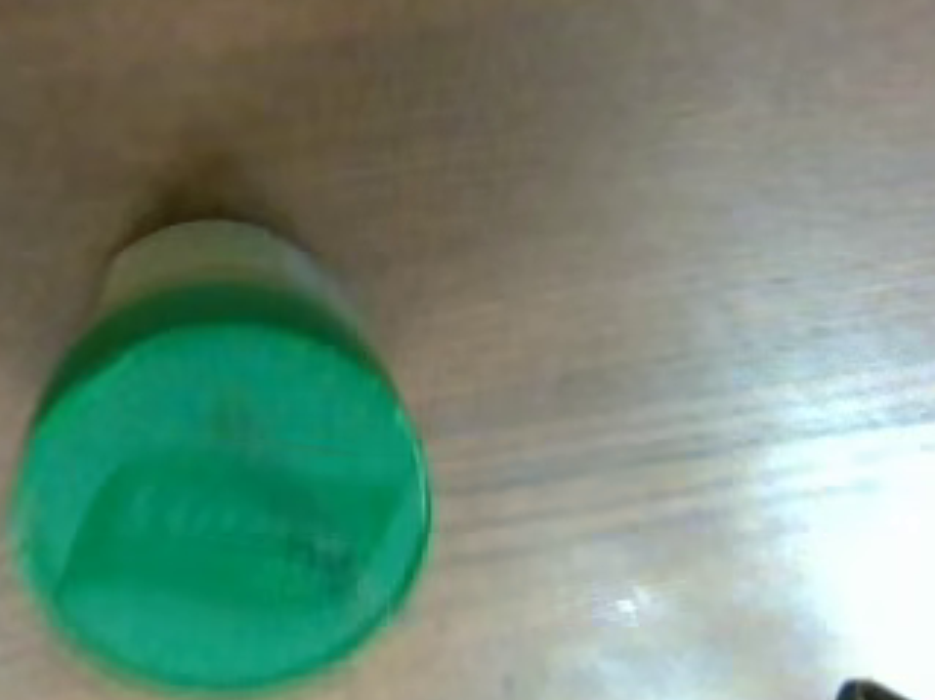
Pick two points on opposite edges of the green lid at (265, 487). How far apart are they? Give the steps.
True size ≈ 6.0 cm
Endpoints: (19, 487), (426, 487)
Size in the image = 426 - 19 = 407 px
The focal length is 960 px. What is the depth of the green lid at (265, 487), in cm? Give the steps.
Distance from the camera = focal length × true size / size in the image = 960 × 6.0 / 407 = 14.2 cm
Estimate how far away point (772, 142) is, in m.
0.222
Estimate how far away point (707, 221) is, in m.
0.227
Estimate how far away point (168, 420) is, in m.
0.134
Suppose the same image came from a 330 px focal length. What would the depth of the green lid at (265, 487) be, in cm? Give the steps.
Distance from the camera = focal length × true size / size in the image = 330 × 6.0 / 407 = 4.9 cm
